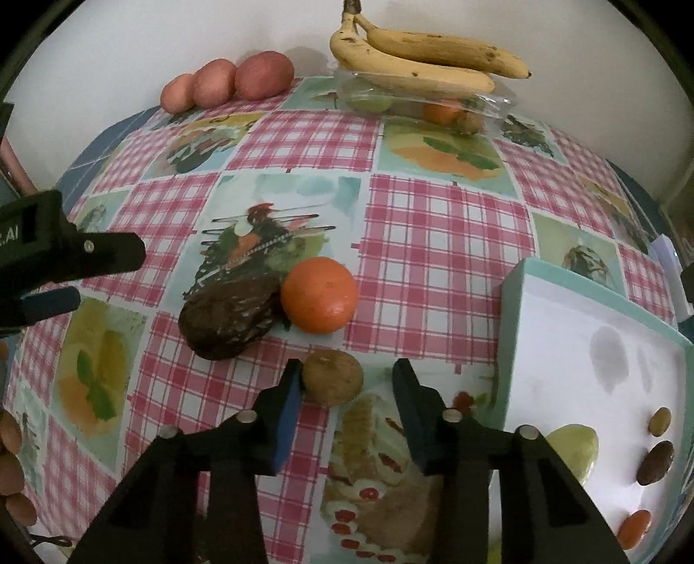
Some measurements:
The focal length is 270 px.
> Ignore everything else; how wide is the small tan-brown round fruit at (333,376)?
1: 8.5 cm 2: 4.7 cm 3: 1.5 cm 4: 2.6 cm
4: 2.6 cm
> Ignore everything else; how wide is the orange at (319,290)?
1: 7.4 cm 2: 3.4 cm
2: 3.4 cm
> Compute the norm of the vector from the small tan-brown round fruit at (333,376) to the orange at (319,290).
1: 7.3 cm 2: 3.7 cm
2: 3.7 cm
